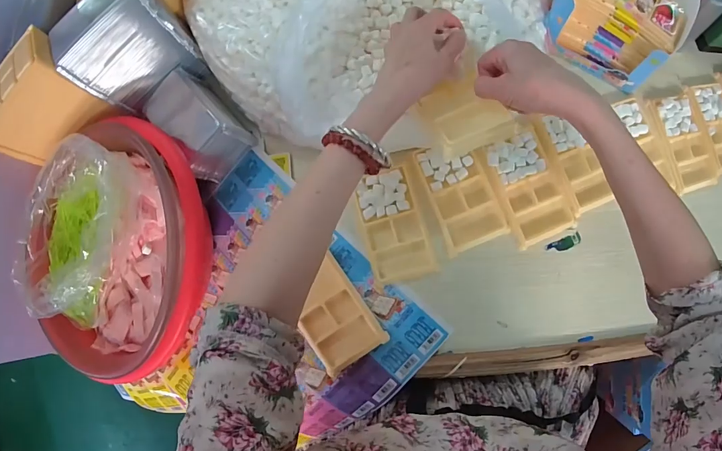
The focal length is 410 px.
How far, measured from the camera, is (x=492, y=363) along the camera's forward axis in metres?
0.442

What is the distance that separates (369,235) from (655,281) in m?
0.319

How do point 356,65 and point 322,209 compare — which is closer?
point 322,209

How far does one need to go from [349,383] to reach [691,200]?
502 mm

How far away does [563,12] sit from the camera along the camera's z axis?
381 millimetres

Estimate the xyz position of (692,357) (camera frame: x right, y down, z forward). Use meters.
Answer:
(0.235, 0.095, 0.212)

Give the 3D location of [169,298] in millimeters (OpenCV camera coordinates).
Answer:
(-190, 70, 370)

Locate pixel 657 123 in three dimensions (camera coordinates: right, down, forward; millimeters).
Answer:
(389, -141, 430)

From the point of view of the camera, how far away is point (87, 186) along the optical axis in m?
0.410

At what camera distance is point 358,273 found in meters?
0.493

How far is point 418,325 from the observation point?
474mm

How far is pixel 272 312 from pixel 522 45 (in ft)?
1.018

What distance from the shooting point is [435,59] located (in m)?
0.333

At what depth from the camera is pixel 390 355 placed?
466 millimetres

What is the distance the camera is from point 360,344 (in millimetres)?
450

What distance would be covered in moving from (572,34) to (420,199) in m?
0.294

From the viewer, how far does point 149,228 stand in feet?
1.468

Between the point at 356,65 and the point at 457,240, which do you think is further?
the point at 457,240

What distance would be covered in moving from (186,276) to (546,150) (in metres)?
0.436

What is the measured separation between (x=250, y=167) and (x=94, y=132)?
217 millimetres
